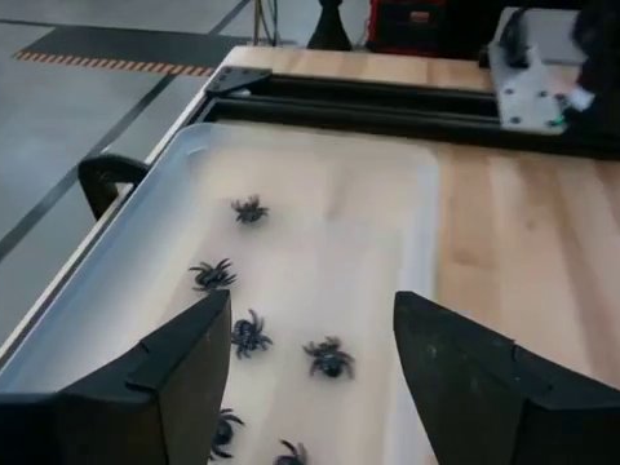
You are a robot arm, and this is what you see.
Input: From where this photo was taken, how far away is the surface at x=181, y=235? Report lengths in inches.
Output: That's 12.3 inches.
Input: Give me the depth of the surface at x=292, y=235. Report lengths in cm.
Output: Its depth is about 32.0 centimeters.
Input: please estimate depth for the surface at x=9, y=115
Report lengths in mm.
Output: I'd say 2037 millimeters.
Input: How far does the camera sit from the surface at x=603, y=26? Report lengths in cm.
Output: That's 33.2 centimeters.
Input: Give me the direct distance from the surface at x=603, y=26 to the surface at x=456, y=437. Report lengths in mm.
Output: Roughly 372 millimeters in a straight line.
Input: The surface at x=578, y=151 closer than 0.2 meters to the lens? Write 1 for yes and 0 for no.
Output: 0
